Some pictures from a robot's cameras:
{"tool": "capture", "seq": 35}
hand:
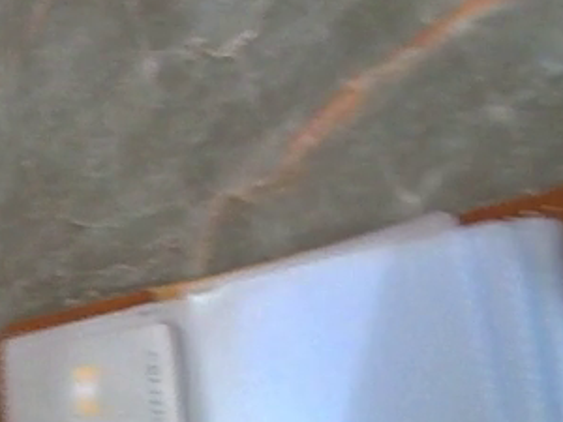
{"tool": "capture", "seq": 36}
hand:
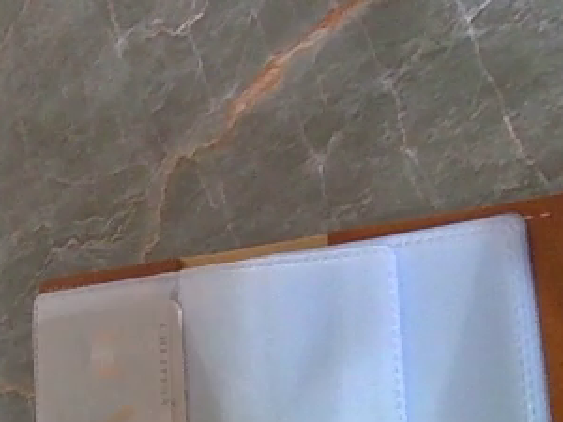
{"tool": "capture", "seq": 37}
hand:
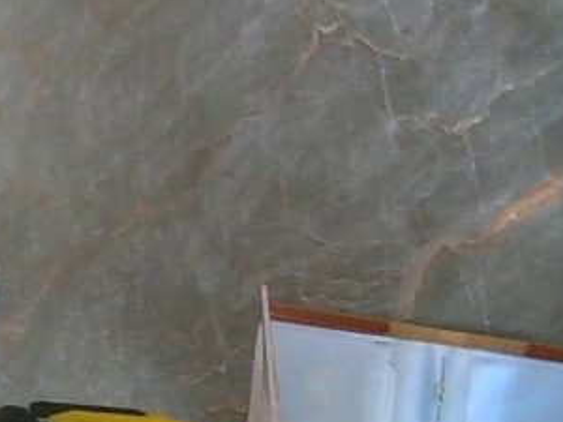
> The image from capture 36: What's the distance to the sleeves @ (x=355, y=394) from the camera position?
13.1 cm
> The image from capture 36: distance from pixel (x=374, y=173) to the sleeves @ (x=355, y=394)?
4.3 cm
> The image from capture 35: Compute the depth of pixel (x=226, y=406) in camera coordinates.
13.5 cm
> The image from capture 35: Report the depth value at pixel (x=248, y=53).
15.8 cm
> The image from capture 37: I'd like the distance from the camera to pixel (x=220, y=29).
30.5 cm
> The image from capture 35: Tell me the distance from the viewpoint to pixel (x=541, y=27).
11.9 cm
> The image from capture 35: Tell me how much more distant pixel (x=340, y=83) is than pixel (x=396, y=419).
2.8 cm
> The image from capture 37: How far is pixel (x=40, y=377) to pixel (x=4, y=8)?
28.4 cm
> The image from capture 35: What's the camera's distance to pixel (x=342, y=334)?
12.2 cm
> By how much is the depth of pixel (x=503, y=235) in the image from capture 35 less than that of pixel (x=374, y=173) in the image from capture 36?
3.7 cm
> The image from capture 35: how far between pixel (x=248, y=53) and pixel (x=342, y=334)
6.7 cm
